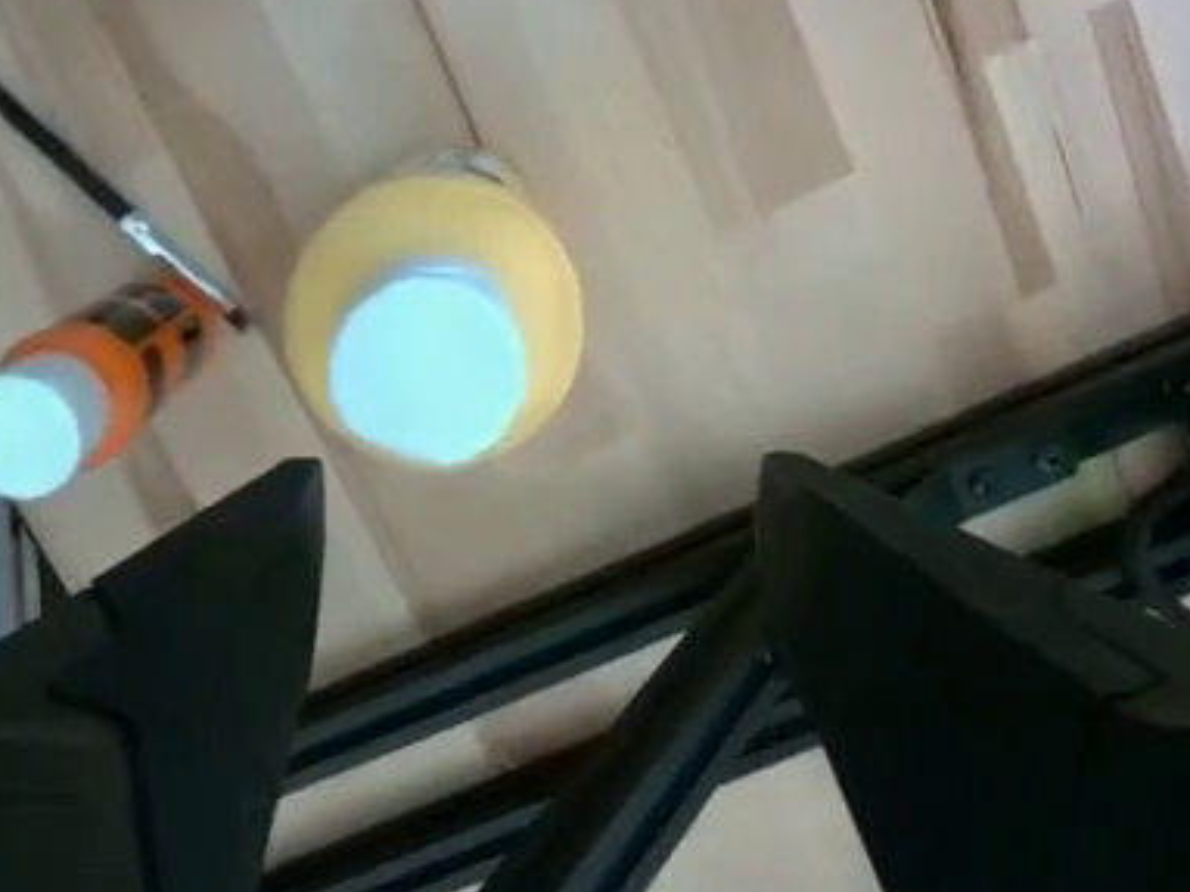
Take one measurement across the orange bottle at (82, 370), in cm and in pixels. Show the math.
Actual size ~ 3.2 cm
Opposite edges: (56, 325), (125, 446)
Size in the image = sqrt((125 - 56)**2 + (446 - 325)**2) = 139 px
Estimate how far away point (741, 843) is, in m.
0.336
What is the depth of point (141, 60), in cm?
28.6
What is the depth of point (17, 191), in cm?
29.5
